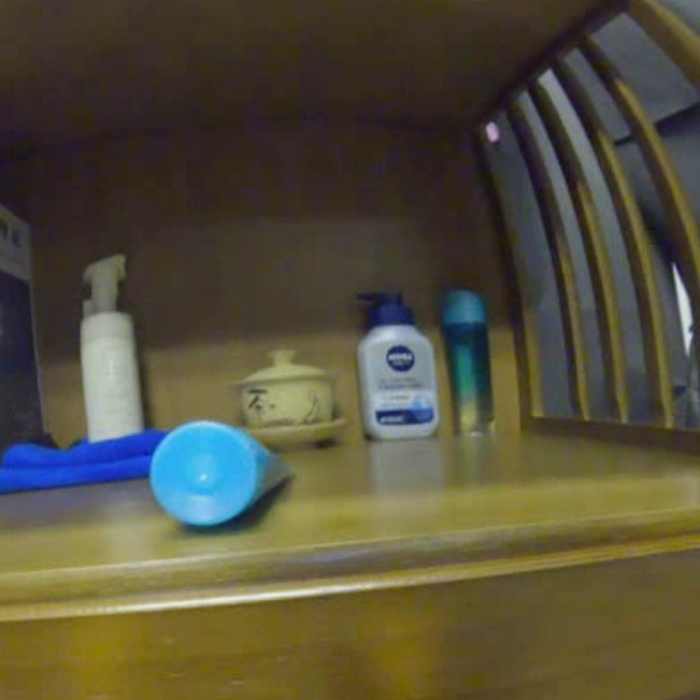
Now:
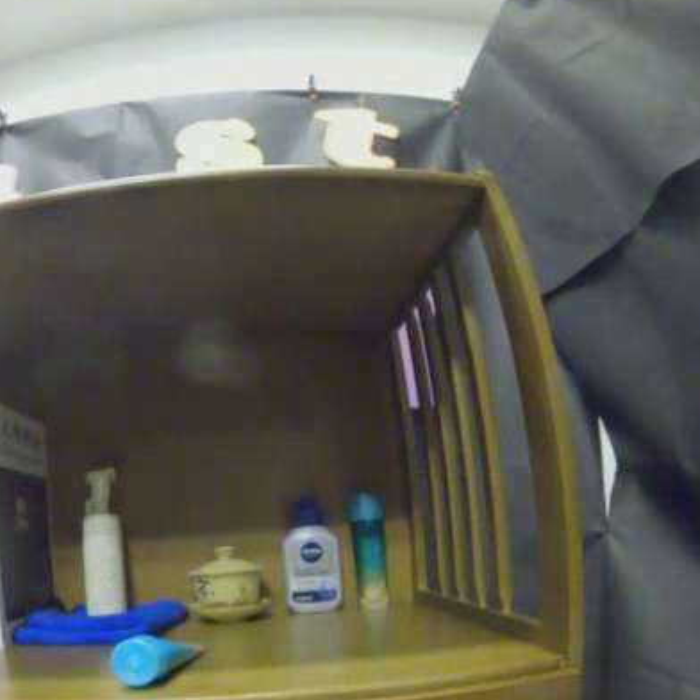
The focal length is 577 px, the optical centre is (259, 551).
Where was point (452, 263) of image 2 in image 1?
[589, 44]
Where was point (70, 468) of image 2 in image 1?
[62, 269]
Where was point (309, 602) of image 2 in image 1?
[399, 424]
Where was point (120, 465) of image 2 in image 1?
[131, 254]
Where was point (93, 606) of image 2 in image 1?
[97, 434]
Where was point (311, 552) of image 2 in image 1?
[400, 359]
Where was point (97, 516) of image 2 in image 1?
[100, 317]
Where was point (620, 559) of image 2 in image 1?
out of view
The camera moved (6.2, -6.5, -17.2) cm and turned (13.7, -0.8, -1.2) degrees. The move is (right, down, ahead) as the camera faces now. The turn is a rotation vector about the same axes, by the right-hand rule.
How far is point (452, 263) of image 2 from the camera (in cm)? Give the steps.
In image 1: (589, 44)
Lens distortion: too large to triangulate
Estimated depth ≈ 41.7 cm
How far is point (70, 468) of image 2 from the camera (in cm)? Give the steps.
In image 1: (62, 269)
Lens distortion: too large to triangulate
Estimated depth ≈ 64.1 cm
